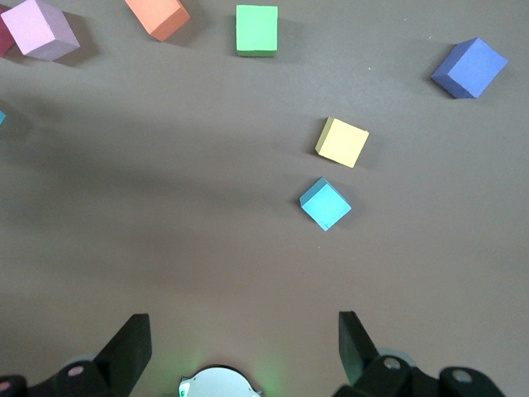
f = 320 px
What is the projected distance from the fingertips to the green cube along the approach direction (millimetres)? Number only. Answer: 330
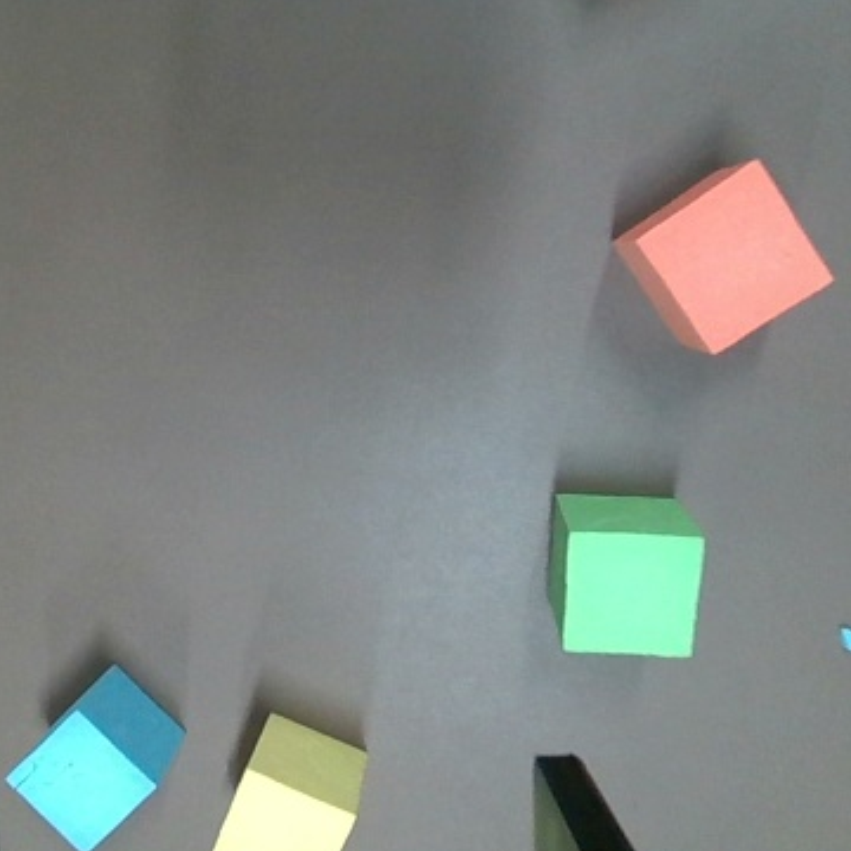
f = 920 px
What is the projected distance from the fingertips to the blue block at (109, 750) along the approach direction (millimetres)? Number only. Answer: 295
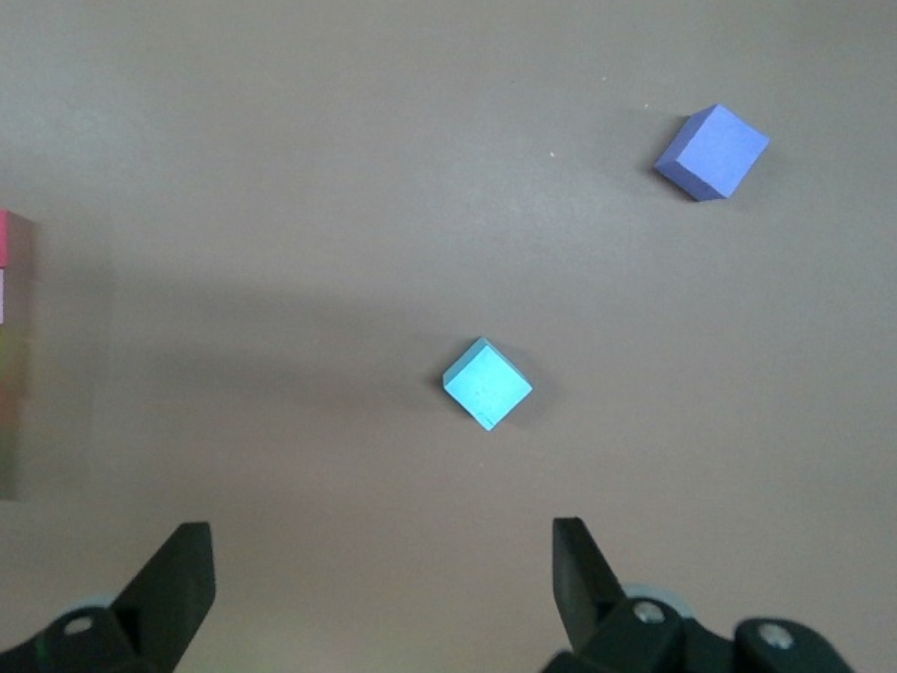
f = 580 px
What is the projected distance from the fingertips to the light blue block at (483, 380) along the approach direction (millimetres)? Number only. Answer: 382
